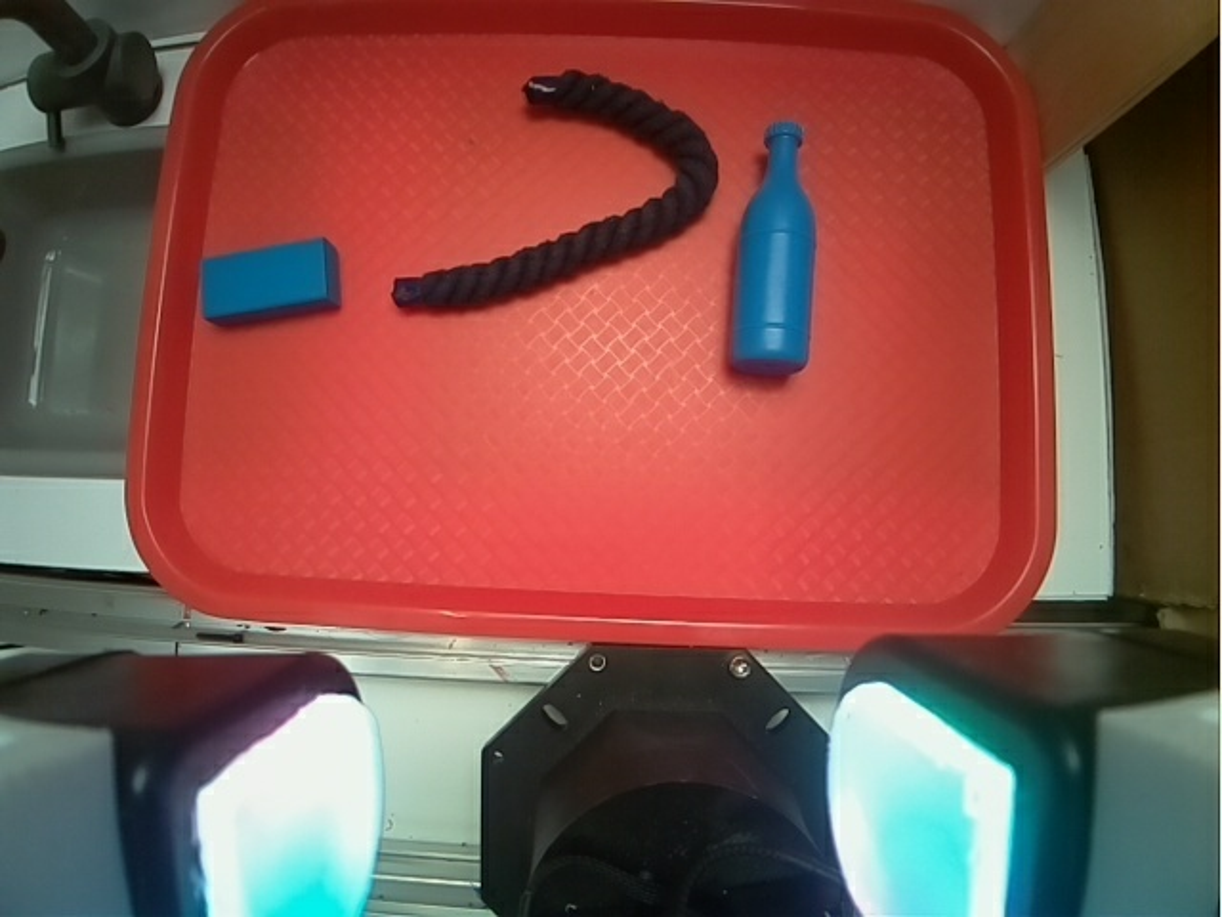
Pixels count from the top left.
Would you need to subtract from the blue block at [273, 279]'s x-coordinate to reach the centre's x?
no
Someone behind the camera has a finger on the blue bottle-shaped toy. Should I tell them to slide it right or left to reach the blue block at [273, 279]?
left
